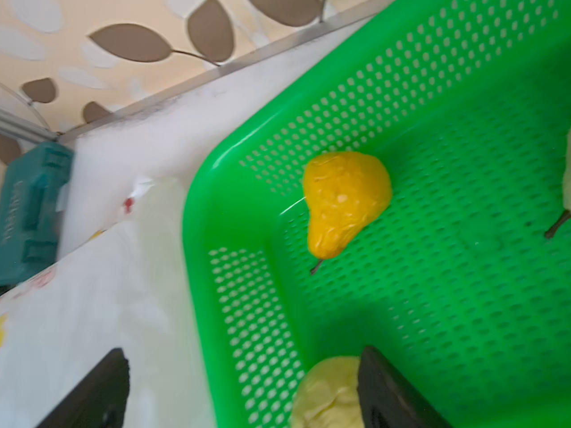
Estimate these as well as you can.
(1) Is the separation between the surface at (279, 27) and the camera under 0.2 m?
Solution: Nope.
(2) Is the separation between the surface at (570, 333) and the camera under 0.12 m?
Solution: Nope.
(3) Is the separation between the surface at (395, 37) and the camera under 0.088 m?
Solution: Nope.
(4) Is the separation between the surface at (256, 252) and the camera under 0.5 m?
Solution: Yep.
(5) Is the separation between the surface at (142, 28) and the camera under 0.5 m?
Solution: Yep.
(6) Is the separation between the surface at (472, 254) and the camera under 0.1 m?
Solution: Nope.
